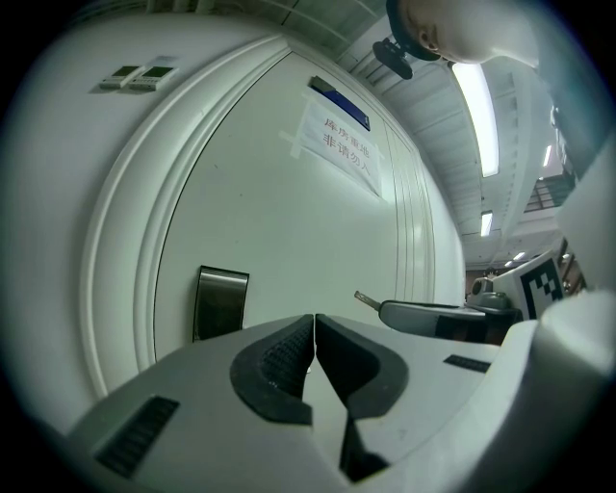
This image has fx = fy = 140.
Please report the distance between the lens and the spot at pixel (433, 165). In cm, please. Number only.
129.3

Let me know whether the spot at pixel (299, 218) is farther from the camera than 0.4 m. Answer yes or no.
No.

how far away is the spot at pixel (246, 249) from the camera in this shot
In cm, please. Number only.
21.0

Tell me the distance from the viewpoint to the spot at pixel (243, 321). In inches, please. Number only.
7.6

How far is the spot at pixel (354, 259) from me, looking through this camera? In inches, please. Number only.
13.0

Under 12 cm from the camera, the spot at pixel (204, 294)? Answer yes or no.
No.

